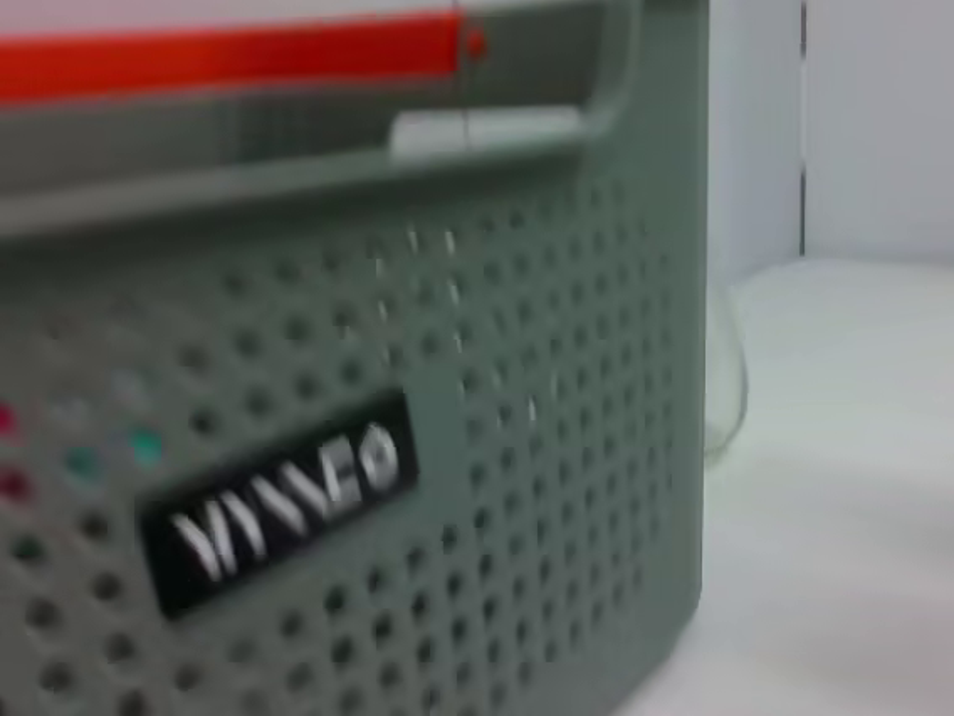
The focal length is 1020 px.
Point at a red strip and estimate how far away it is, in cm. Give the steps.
Position in the image: (412, 47)
Edges: (229, 31), (232, 86)
Apparent size = sqrt((232 - 229)^2 + (86 - 31)^2) = 55 px
Actual size: about 2.2 cm
Distance from the camera = focal length * actual size / apparent size = 1020 * 2.2 / 55 = 40.8 cm
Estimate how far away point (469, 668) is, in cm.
22.7
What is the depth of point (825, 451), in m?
0.465
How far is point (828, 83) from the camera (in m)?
0.843
